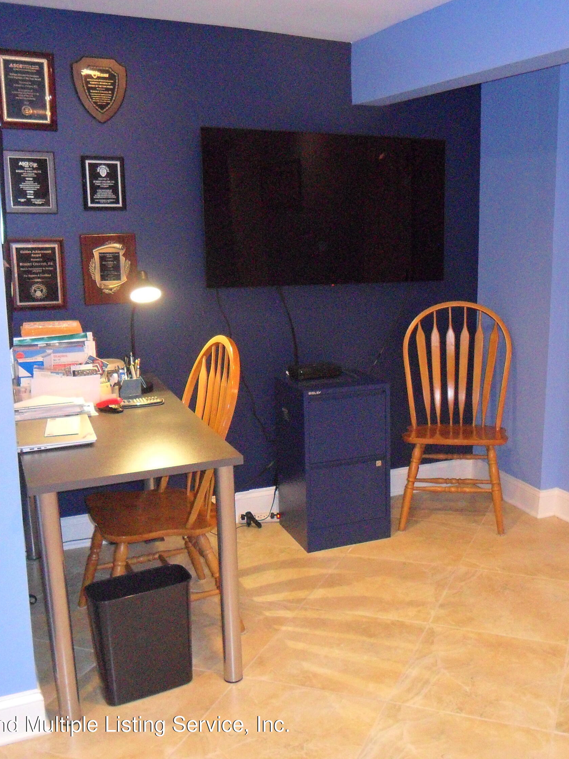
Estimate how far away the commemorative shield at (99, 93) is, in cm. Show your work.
Endpoints: (100, 58), (100, 122)
Physical size ≈ 26.8 cm
Apparent size = 122 − 58 = 64 px
Focal length ≈ 790 px
Distance from the camera = focal length × physical size ÷ apparent size = 790 × 26.8 ÷ 64 = 330.8 cm
